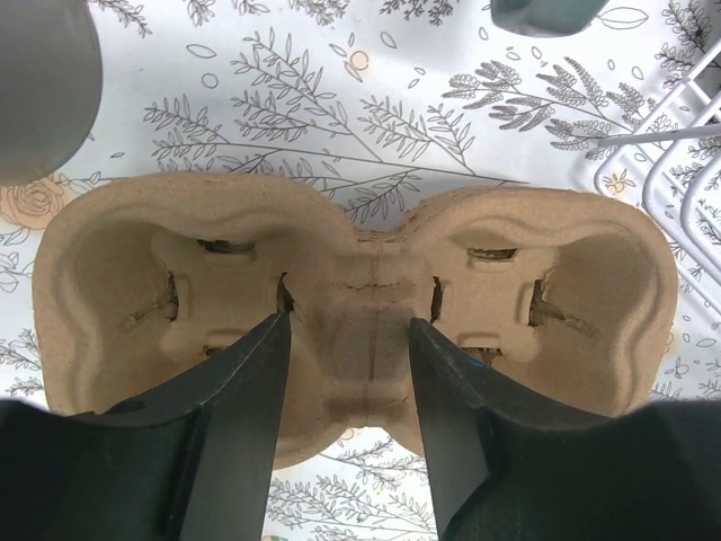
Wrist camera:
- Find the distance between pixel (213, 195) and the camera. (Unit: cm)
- 13 centimetres
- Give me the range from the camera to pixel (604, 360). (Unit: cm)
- 16 centimetres
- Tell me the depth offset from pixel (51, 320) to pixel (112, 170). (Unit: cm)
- 6 centimetres
